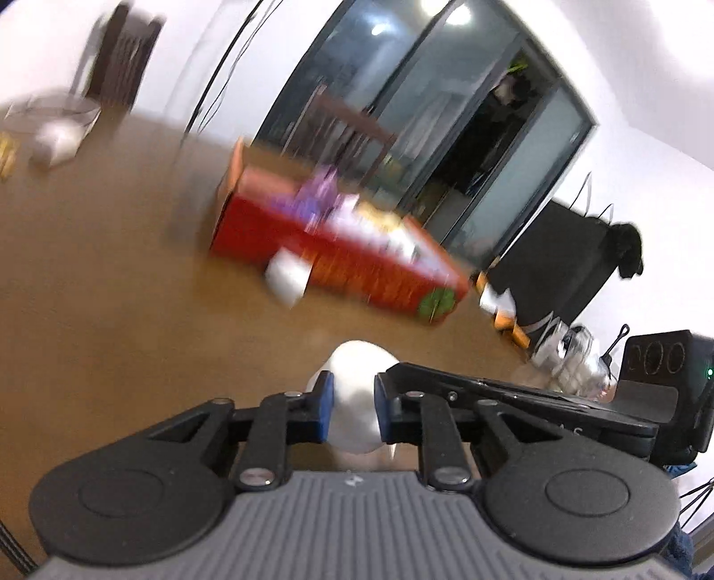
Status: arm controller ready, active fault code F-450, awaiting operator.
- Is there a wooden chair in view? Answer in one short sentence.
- Yes, there is a wooden chair in view.
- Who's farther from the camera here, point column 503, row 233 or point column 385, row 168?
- point column 503, row 233
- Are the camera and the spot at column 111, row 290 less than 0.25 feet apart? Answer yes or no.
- no
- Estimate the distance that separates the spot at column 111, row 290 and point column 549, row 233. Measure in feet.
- about 2.9 feet
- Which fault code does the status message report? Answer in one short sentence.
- The active fault code is F-450.
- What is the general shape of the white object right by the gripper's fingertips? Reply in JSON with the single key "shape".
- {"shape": "round"}
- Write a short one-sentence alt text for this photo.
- A black gripper reaches over a brown table with a red box of assorted items on it.
